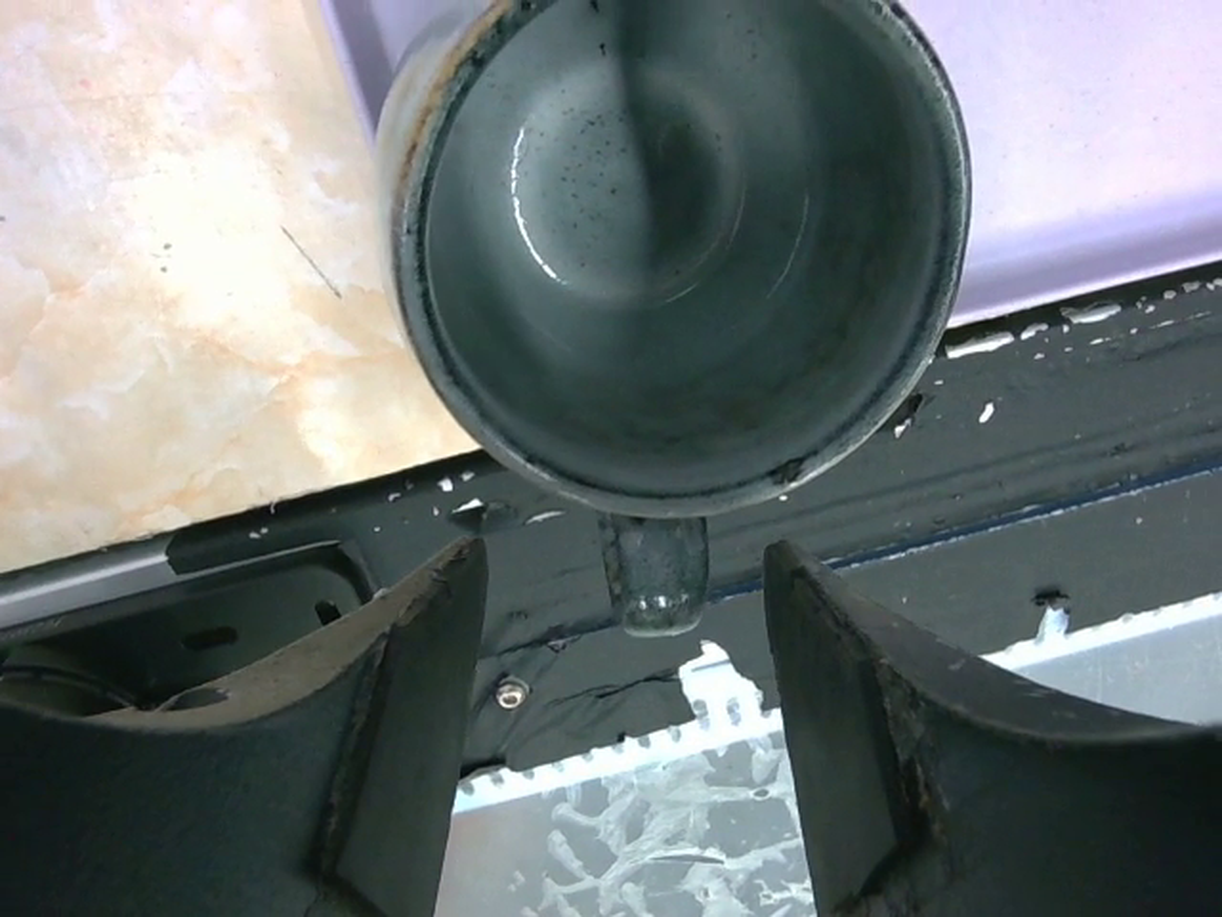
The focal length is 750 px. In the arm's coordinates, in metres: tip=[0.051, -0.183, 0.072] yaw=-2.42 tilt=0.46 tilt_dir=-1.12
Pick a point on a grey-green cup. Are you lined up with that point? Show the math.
Grey-green cup: at (678, 247)
Going straight down, the gripper lands at: (625, 555)
Offset right in the image: about 0.018 m
Offset up in the image: about 0.052 m
Image right, in the arm's axes = (cos(yaw), sin(yaw)) = (cos(-2.42), sin(-2.42)) = (-0.751, -0.661)
Image up, in the arm's axes = (-sin(yaw), cos(yaw)) = (0.661, -0.751)
Move = offset right * image right + offset up * image up = 0.018 * (-0.751, -0.661) + 0.052 * (0.661, -0.751) = (0.021, -0.051) m
Goal = tip + move = (0.051, -0.183) + (0.021, -0.051) = (0.072, -0.234) m
Length of the move = sqrt(0.021^2 + (-0.051)^2) = 0.055 m
Lined up (within 0.02 m)? 0.055 >= 0.02, so no
